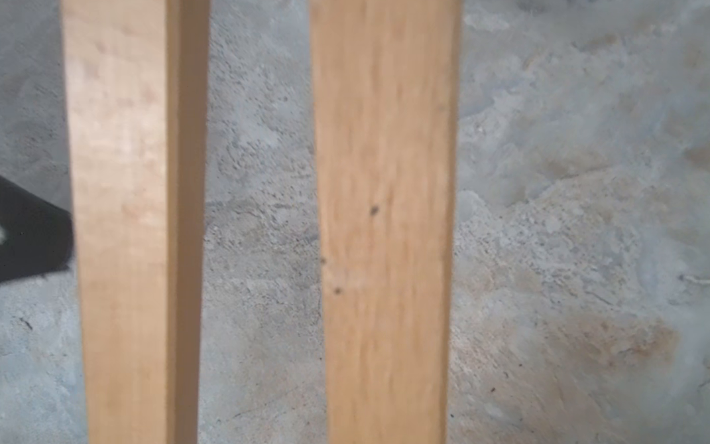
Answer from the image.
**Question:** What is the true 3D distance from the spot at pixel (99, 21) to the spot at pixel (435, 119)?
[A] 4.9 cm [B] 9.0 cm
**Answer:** [A]

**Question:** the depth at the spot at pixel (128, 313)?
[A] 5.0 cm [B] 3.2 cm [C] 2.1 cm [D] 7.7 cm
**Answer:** [D]

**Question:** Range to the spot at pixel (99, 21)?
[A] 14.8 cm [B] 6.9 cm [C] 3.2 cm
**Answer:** [B]

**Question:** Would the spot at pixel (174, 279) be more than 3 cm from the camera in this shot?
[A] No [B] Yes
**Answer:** [B]

